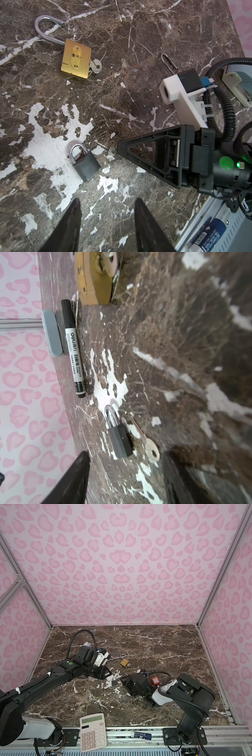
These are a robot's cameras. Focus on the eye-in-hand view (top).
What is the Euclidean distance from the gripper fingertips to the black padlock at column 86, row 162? The gap is 11.2 centimeters.
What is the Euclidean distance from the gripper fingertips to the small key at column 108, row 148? The gap is 13.8 centimeters.
